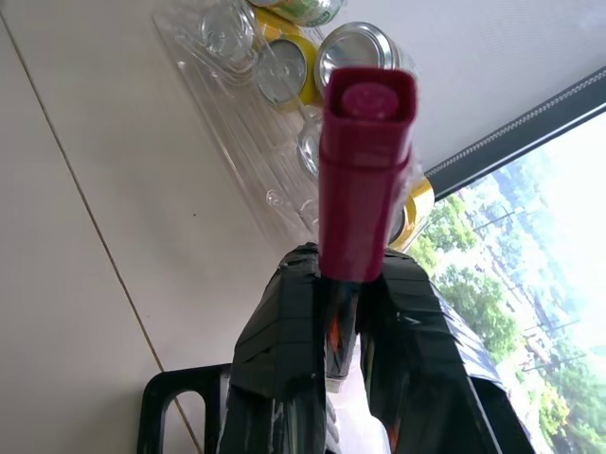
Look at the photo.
Question: Distance from the surface at x=208, y=310 to the surface at x=469, y=178?
Answer: 62.1 cm.

Question: What's the depth to the surface at x=208, y=310?
Answer: 22.3 cm.

Question: For my depth test, please say which of the surface at x=143, y=417 and the surface at x=173, y=231 is the farther object.
Answer: The surface at x=173, y=231.

Question: In three-dimensional space, how far apart are the surface at x=494, y=144 and the surface at x=332, y=278?
Answer: 69.1 cm.

Question: Check if the surface at x=130, y=107 is closer to camera than the surface at x=332, y=278. Answer yes or no.
Answer: No.

Question: Looking at this photo, what's the depth of the surface at x=494, y=144?
Answer: 65.2 cm.

Question: Report the point-to-point distance between the surface at x=143, y=417 and the surface at x=173, y=231.
Answer: 11.1 cm.

